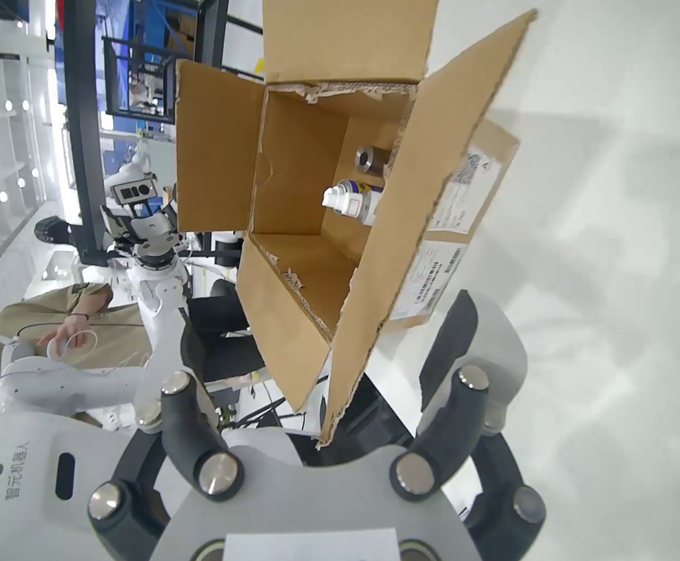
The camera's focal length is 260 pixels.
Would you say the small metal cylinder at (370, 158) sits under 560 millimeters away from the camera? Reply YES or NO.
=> YES
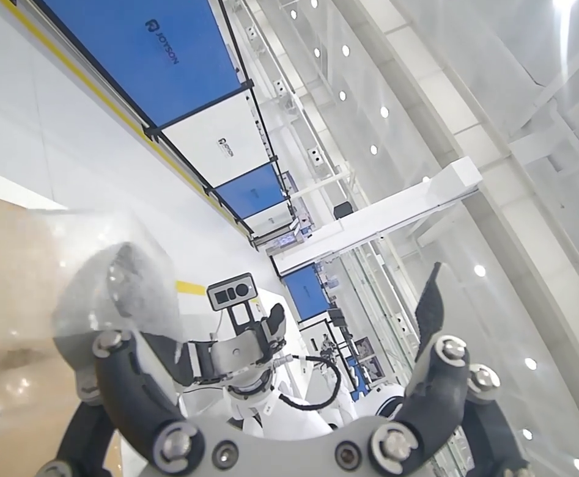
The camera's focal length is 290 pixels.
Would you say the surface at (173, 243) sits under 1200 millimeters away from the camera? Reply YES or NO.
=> NO
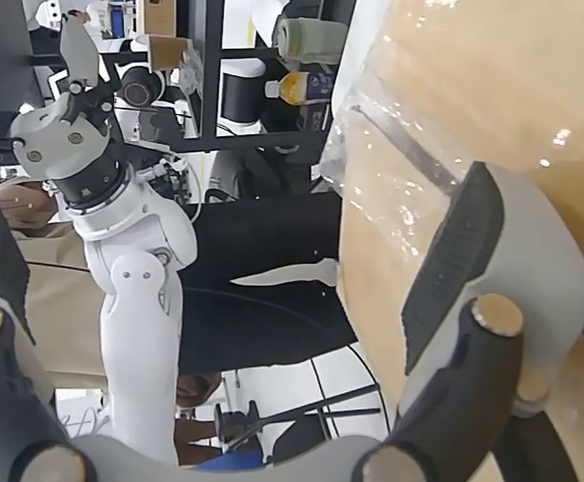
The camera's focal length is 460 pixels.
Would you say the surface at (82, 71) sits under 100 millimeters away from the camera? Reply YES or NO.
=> NO
